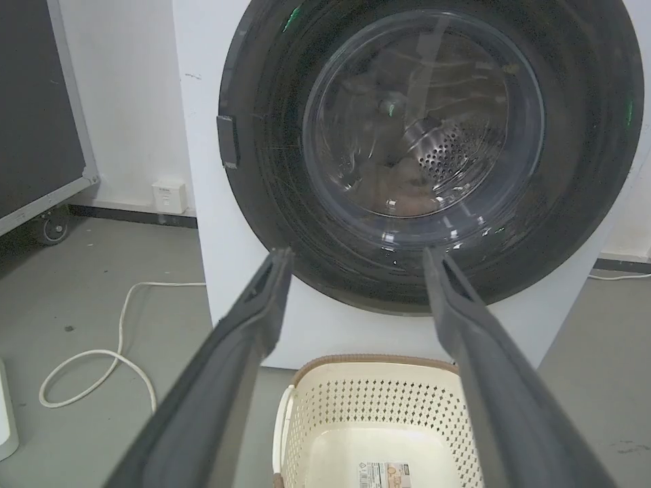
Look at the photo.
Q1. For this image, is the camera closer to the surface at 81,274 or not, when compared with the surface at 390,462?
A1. no

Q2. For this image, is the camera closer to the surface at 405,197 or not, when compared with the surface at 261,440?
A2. yes

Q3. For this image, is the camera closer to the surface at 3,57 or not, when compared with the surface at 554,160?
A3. no

